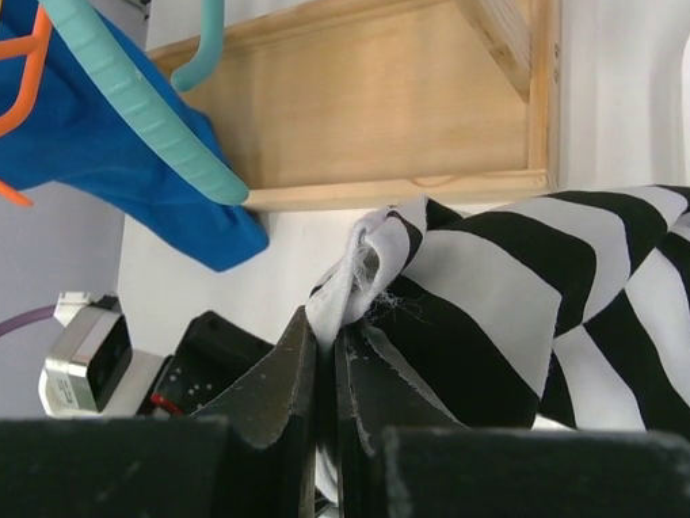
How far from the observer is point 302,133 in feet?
2.11

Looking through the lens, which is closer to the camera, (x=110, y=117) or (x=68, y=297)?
(x=68, y=297)

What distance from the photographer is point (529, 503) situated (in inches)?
1.25

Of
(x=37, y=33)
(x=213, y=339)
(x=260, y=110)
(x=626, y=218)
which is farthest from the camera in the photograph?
(x=260, y=110)

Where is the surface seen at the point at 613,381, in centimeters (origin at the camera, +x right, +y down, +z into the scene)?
(12.0, 5.5, 24.0)

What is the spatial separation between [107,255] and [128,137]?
33.9cm

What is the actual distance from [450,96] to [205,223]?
0.32m

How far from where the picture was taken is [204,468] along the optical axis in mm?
33

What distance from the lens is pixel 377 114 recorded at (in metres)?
0.59

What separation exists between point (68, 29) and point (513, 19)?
0.37 metres

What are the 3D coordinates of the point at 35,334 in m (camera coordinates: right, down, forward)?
(-0.464, 0.113, 0.793)

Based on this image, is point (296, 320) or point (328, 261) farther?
point (328, 261)

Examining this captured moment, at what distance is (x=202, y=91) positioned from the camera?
2.467 feet

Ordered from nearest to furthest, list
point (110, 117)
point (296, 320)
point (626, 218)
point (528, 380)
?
1. point (296, 320)
2. point (528, 380)
3. point (626, 218)
4. point (110, 117)

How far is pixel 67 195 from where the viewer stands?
0.82 meters

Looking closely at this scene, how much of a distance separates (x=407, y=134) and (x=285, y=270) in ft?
0.70

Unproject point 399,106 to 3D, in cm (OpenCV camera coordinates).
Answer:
(5.9, -16.7, 57.6)

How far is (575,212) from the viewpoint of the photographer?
0.19 meters

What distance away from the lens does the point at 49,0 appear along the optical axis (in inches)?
4.49

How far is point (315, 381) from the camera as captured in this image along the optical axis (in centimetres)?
10.0

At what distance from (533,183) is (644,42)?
164 millimetres

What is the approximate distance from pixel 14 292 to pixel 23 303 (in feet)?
0.07

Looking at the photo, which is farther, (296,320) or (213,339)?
(213,339)
